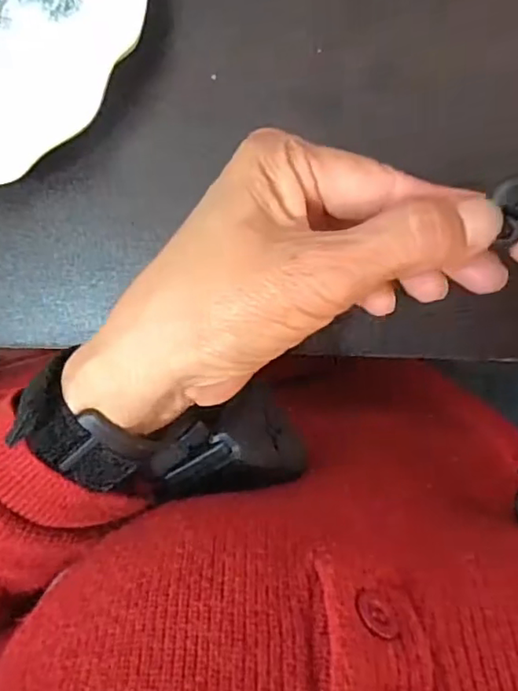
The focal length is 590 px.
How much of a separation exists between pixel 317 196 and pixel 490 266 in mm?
60

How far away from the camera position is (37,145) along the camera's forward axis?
0.874 ft

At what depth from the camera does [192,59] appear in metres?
0.278

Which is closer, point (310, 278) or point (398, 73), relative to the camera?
point (310, 278)

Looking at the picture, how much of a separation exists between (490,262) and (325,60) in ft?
0.438

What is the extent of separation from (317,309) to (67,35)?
0.202 metres

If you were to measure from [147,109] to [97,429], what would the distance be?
17.5cm

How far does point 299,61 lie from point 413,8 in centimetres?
5.1

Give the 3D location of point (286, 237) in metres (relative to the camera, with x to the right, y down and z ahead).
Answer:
(0.007, -0.031, 0.169)

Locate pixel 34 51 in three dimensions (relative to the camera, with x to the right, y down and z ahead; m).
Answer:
(-0.109, -0.142, 0.275)

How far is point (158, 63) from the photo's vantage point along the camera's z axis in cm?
28.0

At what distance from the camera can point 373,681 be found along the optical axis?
0.455ft

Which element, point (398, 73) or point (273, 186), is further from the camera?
point (398, 73)

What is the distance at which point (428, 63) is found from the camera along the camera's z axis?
0.869 feet

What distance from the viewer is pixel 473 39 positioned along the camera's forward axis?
263 millimetres

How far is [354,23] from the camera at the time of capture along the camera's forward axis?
10.46 inches

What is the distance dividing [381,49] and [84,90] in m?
0.134

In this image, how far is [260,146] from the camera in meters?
0.185

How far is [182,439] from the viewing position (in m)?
0.214

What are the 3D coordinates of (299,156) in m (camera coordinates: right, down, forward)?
(0.011, -0.058, 0.183)
